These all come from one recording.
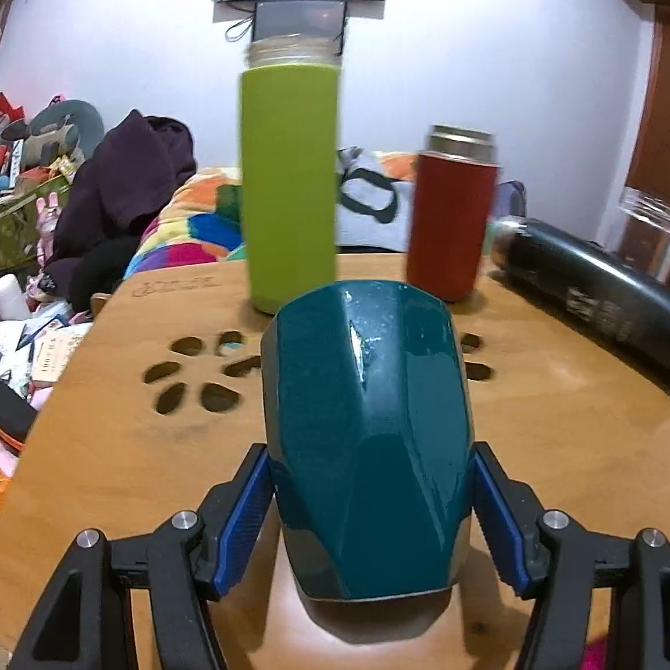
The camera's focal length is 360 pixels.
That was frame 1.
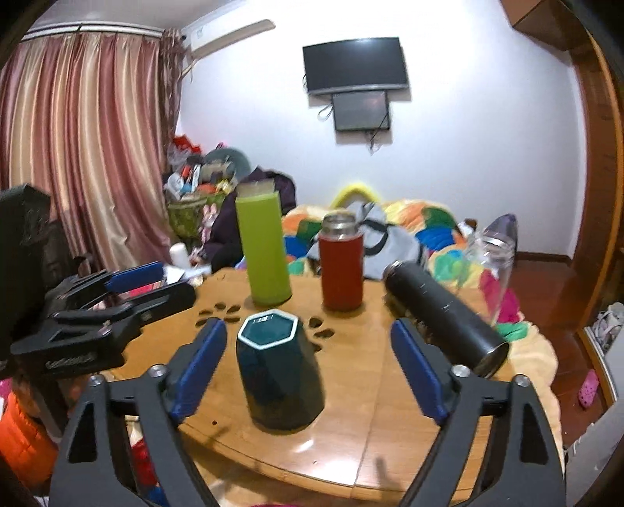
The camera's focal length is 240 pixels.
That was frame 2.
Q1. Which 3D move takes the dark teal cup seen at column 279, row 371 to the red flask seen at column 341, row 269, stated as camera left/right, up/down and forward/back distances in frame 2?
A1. right: 65 mm, up: 64 mm and forward: 156 mm

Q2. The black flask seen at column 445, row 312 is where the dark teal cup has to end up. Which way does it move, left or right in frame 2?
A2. right

